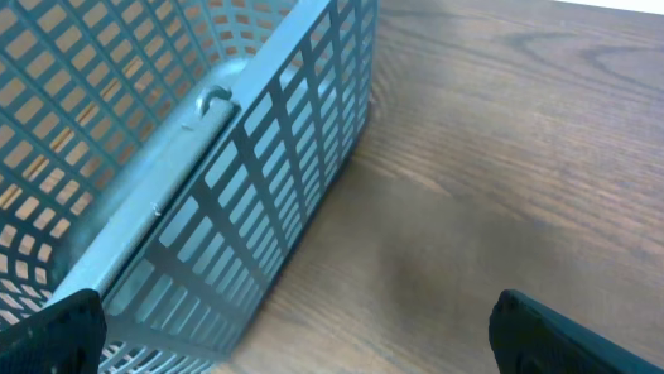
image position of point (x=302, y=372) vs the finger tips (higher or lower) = lower
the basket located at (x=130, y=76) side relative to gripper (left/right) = left
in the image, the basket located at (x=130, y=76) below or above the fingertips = above
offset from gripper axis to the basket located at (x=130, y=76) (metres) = left 0.18, down 0.04
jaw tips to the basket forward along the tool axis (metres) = 0.38
